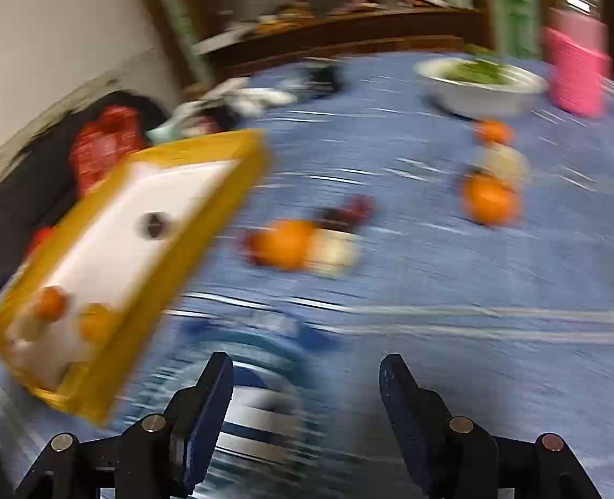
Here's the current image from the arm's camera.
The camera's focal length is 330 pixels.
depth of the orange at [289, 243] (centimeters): 20.6
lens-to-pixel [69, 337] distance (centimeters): 23.3
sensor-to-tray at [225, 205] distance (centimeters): 27.8
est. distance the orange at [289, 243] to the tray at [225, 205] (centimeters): 10.0
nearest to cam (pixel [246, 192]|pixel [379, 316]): pixel [379, 316]
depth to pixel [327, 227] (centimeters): 21.8
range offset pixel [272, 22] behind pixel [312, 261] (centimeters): 94.8
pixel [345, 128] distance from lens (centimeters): 36.6
